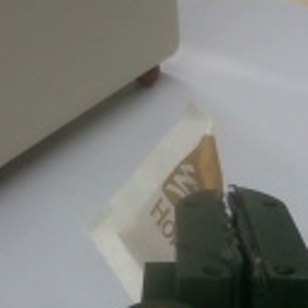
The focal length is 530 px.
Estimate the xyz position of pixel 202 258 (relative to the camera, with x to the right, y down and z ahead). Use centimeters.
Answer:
(0.8, 1.7, 8.4)

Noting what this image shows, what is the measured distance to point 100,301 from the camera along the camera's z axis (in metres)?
0.207

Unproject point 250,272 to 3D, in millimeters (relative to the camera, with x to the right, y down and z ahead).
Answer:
(15, 19, 81)

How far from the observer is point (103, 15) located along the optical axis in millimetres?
262

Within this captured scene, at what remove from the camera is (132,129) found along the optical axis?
0.955 ft

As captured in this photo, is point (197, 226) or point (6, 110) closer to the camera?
point (197, 226)

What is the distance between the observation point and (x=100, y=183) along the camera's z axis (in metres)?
0.260

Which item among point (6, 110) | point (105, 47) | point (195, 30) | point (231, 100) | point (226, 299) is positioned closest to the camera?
point (226, 299)

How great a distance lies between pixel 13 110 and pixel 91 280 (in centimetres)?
8.5

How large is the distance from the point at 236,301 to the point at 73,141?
215 mm

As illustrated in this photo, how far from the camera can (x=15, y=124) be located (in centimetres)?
24.7

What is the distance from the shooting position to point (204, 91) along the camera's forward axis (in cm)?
31.4

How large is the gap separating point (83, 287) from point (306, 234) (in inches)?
3.85

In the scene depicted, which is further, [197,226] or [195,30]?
[195,30]

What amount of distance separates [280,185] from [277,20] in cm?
16.9

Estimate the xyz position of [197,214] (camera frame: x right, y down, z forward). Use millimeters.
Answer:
(9, 12, 102)

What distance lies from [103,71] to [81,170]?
2.07 inches

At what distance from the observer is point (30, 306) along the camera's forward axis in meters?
0.208

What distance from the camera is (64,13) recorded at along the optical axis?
24.4 centimetres

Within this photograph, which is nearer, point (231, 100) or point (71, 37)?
point (71, 37)

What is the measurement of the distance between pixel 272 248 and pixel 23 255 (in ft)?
0.545

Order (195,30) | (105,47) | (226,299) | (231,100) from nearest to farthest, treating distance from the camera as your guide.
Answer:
(226,299)
(105,47)
(231,100)
(195,30)

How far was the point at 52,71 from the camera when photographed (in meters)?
0.251
